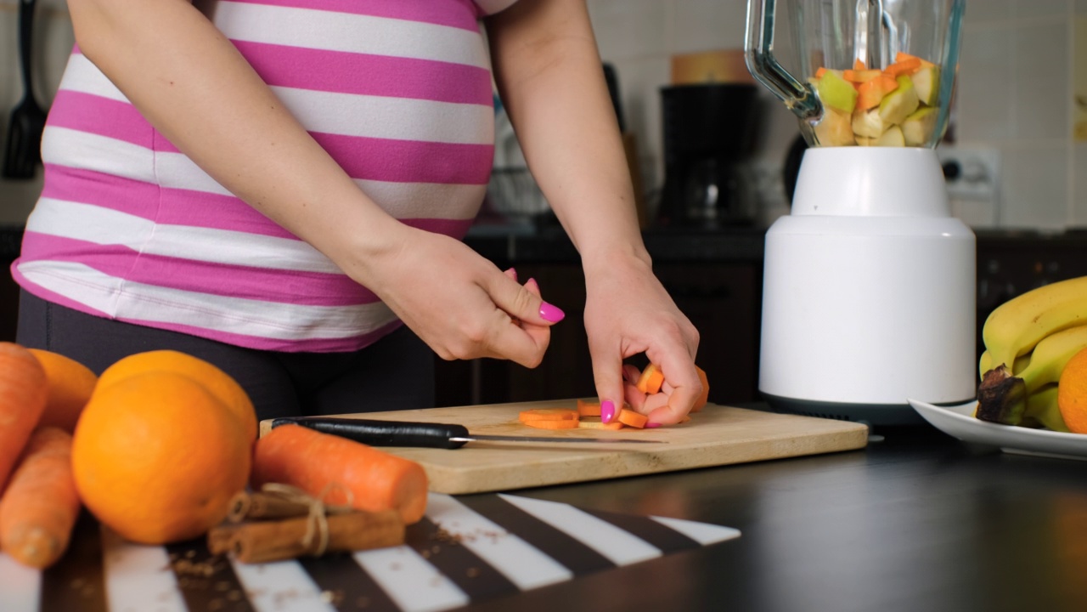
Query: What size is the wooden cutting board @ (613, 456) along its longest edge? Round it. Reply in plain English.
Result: In the real world, the longest dimension of the wooden cutting board @ (613, 456) is about 33 cm.
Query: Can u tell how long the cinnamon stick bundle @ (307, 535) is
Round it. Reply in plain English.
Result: Based on the photo, the length of the cinnamon stick bundle @ (307, 535) is estimated at 8 cm.
